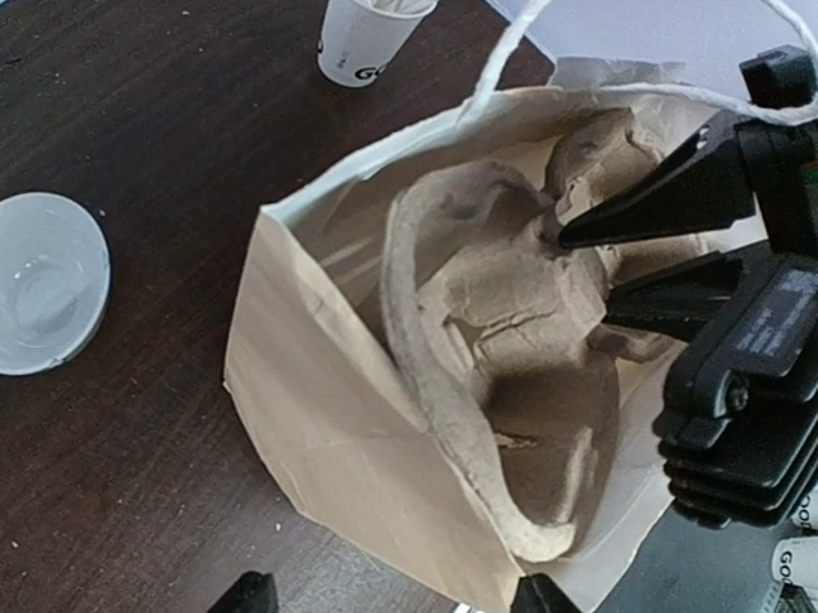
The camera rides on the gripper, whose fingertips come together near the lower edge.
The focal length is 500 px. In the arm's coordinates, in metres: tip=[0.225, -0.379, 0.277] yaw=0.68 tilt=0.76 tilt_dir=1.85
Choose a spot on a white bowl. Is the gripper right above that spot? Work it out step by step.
White bowl: pixel (29, 267)
Going straight down, the gripper lands at: (264, 505)
Offset right in the image ≈ -0.183 m
Offset up in the image ≈ 0.147 m
Image right, in the arm's axes = (cos(yaw), sin(yaw)) = (cos(0.68), sin(0.68)) = (0.778, 0.629)
Image up, in the arm's axes = (-sin(yaw), cos(yaw)) = (-0.629, 0.778)
Move = offset right × image right + offset up × image up = -0.183 × (0.778, 0.629) + 0.147 × (-0.629, 0.778) = (-0.235, -0.001) m
Goal = tip + move = (0.225, -0.379) + (-0.235, -0.001) = (-0.010, -0.380) m
Distance to move = √((-0.235)² + (-0.001)²) = 0.235 m
Lined up (within 0.02 m)? 0.235 ≥ 0.02, so no
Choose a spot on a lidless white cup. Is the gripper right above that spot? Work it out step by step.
Lidless white cup: pixel (363, 38)
Going straight down, the gripper lands at: (264, 505)
Offset right in the image ≈ 0.036 m
Offset up in the image ≈ 0.357 m
Image right, in the arm's axes = (cos(yaw), sin(yaw)) = (cos(0.68), sin(0.68)) = (0.778, 0.629)
Image up, in the arm's axes = (-sin(yaw), cos(yaw)) = (-0.629, 0.778)
Move = offset right × image right + offset up × image up = 0.036 × (0.778, 0.629) + 0.357 × (-0.629, 0.778) = (-0.197, 0.300) m
Goal = tip + move = (0.225, -0.379) + (-0.197, 0.300) = (0.028, -0.079) m
Distance to move = √((-0.197)² + 0.300²) = 0.359 m
Lined up (within 0.02 m)? 0.359 ≥ 0.02, so no
